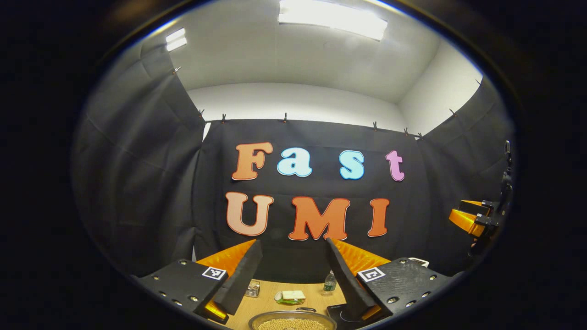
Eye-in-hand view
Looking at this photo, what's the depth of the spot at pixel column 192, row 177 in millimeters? about 776 mm
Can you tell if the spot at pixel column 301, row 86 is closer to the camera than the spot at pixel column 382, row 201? no
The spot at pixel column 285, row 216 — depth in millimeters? about 727 mm
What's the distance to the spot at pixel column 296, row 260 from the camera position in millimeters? about 645 mm
